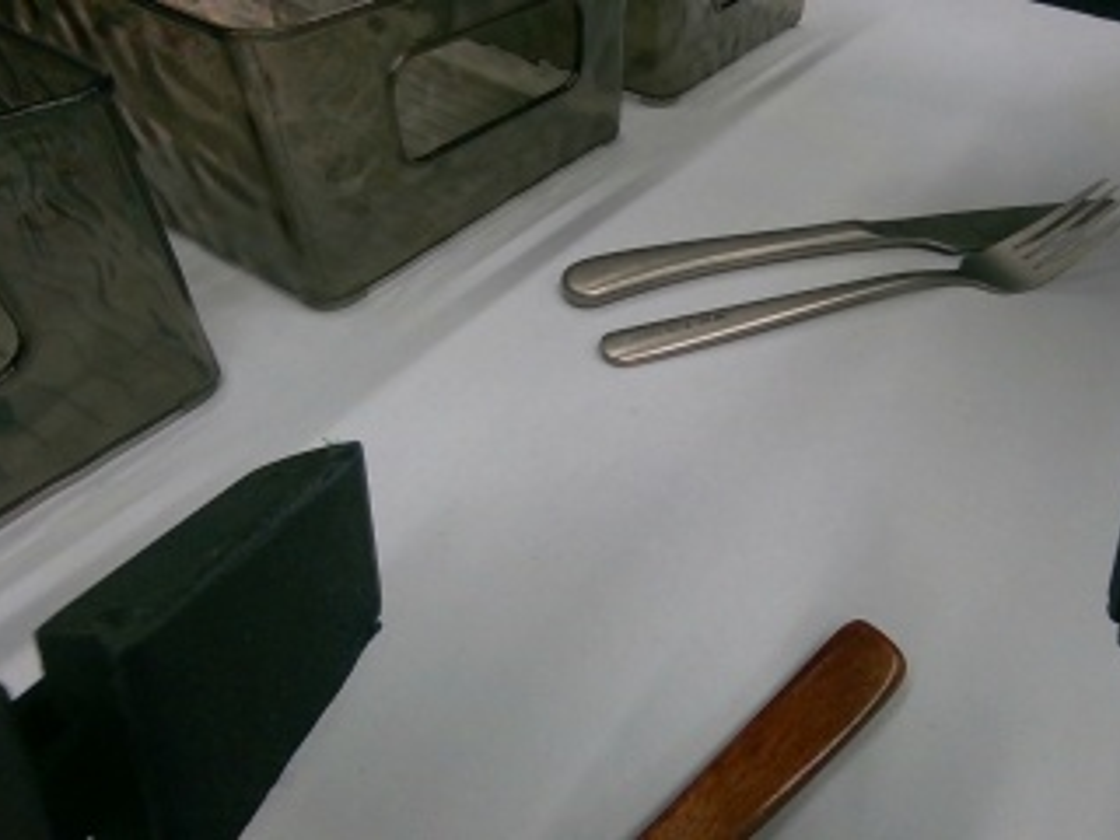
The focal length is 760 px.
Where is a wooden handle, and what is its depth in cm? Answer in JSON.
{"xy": [820, 708], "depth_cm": 14.5}
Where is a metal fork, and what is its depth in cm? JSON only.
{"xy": [1044, 250], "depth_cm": 27.4}
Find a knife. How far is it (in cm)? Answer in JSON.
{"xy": [617, 274], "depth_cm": 23.5}
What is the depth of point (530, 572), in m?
0.167
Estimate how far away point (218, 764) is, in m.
0.064
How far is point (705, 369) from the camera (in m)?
0.217
